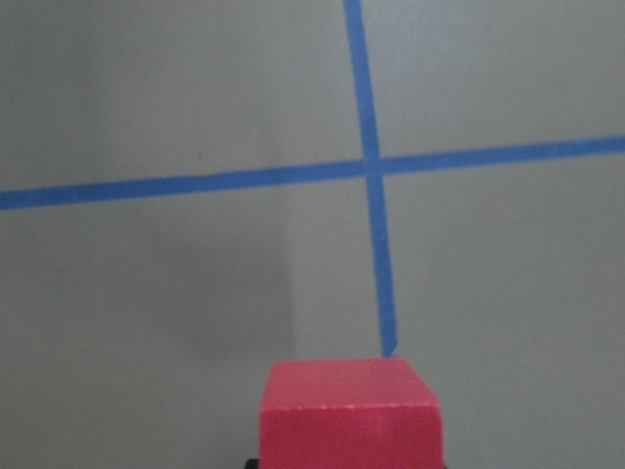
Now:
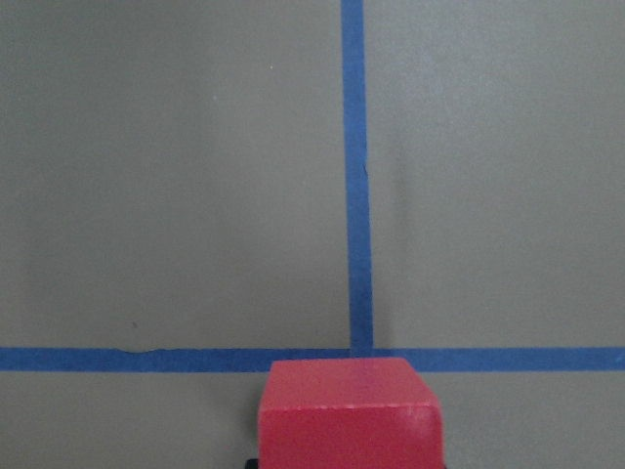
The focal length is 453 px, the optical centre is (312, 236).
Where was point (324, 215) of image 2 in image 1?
[334, 66]
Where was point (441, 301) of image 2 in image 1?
[426, 122]
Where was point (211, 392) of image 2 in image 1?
[263, 202]
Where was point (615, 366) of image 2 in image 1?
[553, 158]
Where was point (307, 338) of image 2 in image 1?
[330, 157]
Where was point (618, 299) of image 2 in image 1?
[551, 110]
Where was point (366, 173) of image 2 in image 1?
[362, 33]
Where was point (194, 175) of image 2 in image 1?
[232, 43]
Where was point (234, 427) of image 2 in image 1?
[283, 226]
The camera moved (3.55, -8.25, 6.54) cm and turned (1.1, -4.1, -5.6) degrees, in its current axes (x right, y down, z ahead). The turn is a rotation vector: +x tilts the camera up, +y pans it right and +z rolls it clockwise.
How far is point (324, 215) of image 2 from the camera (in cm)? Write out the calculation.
In image 1: (334, 66)
Lens distortion: small
Without the rotation = (334, 66) rotated by (-1.1, 4.1, 5.6) degrees = (382, 79)
Disparity in y = 79 - 215 = -136 px
Pixels from centre = 79 - 236 = -157 px
Depth = (focal length * move down - pixels from centre * move ahead) / disparity = (453 * (-8.25) - (-157) * 6.54) / (-136) = (-3737.25 - (-1026.78)) / (-136) = -2710.47 / (-136) = 19.9 cm
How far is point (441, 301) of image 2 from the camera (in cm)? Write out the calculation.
In image 1: (426, 122)
Lens distortion: small
Without the rotation = (426, 122) rotated by (-1.1, 4.1, 5.6) degrees = (471, 142)
Disparity in y = 142 - 301 = -159 px
Pixels from centre = 142 - 236 = -94 px
Depth = (focal length * move down - pixels from centre * move ahead) / disparity = (453 * (-8.25) - (-94) * 6.54) / (-159) = (-3737.25 - (-614.76)) / (-159) = -3122.49 / (-159) = 19.6 cm
